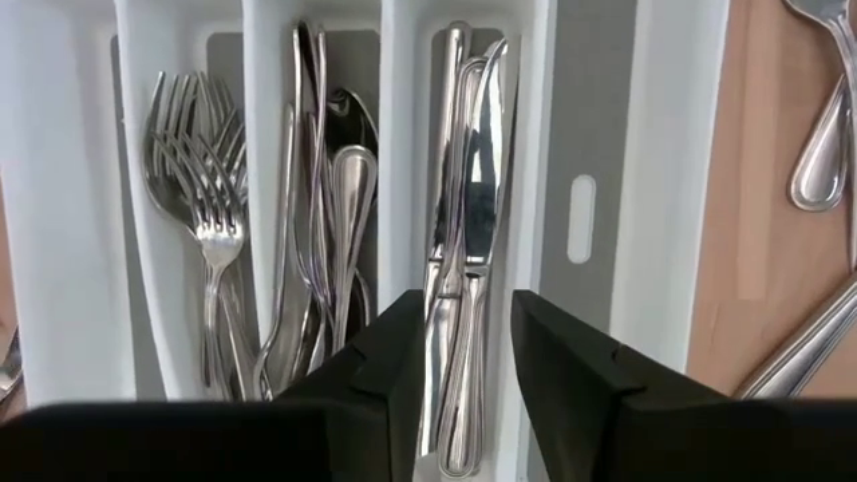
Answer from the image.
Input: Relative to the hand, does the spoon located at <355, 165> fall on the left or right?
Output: left
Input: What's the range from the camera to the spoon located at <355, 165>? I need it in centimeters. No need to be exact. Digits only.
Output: 20
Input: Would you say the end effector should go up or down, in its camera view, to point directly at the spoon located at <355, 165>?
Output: up
